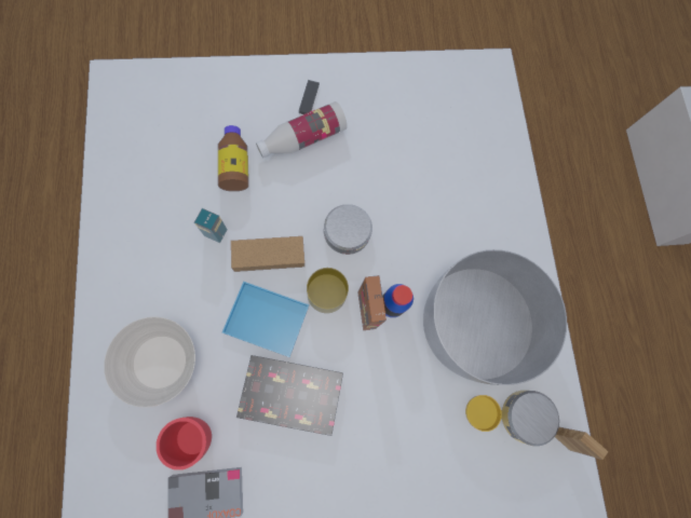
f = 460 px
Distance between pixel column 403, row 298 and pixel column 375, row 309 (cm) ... 5.8
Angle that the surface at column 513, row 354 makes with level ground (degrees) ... 0
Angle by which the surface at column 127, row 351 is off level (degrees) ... 60
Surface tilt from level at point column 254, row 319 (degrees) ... 0
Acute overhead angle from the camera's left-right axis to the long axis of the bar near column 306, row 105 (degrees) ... 76
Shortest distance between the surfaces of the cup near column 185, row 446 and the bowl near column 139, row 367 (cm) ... 3.0
